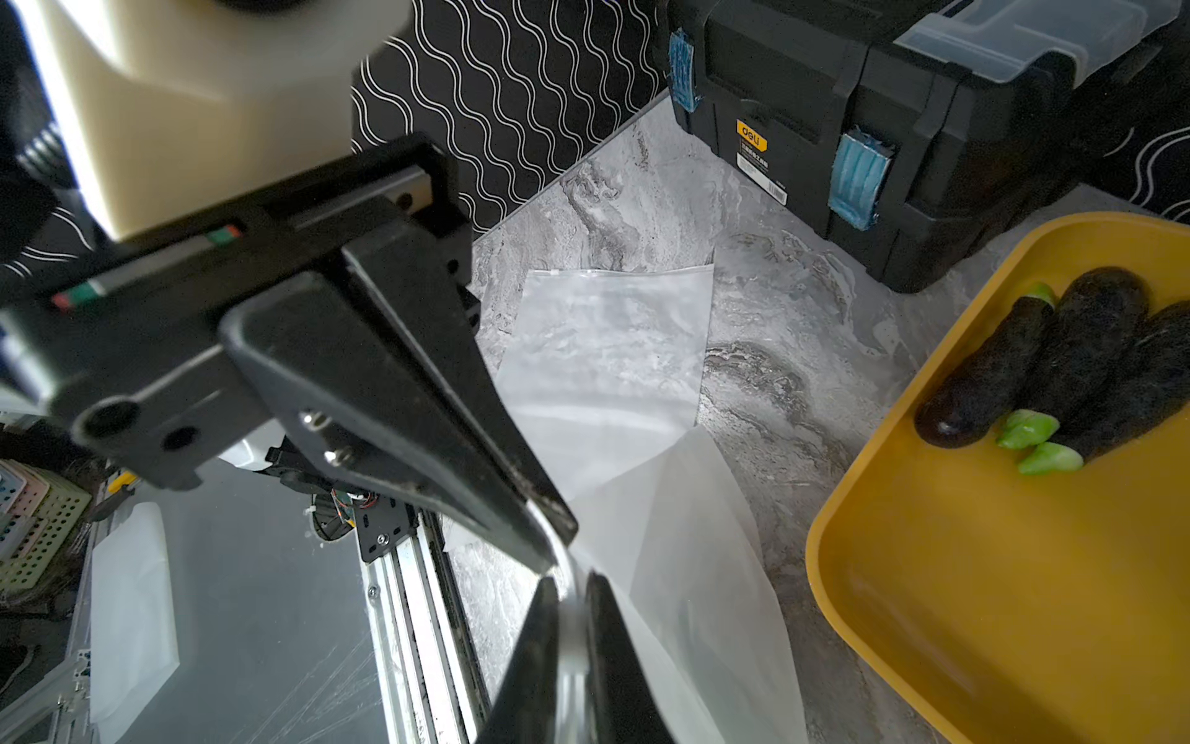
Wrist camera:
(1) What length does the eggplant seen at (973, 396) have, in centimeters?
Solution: The actual length of the eggplant seen at (973, 396) is close to 13.6 centimeters.
